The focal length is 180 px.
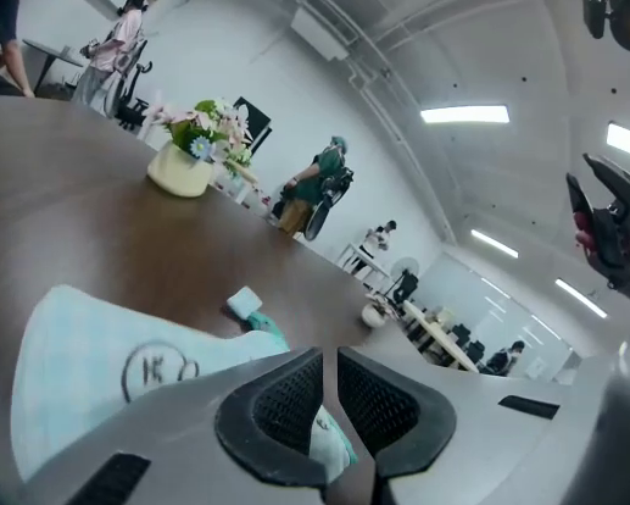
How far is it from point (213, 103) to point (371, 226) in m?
4.155

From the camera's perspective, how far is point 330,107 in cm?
276.3

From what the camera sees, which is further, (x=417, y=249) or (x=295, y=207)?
(x=417, y=249)

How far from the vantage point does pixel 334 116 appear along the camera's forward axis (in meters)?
2.845

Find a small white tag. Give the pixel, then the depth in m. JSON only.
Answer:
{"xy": [245, 301], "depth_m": 0.202}

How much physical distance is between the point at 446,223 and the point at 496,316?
2752 mm

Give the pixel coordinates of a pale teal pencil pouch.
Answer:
[94, 362]

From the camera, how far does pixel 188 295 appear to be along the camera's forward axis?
6.38 inches

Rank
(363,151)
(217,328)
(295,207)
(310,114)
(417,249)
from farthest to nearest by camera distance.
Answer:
(417,249) > (363,151) > (310,114) > (295,207) > (217,328)

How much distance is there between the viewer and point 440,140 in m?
3.120

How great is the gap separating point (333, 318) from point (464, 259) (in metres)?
6.185

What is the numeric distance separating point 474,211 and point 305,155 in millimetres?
4798

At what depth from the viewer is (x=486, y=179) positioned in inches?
113.10

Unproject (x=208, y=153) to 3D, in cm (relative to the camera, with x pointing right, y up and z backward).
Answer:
(-18.5, 17.2, -27.9)

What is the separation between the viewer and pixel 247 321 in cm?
19.1

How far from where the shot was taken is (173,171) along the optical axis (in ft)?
0.878

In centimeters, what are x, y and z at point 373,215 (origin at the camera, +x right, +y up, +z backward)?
(132.2, 85.5, -402.2)

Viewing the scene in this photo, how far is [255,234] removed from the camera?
42.3 cm

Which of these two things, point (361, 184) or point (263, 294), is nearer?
point (263, 294)
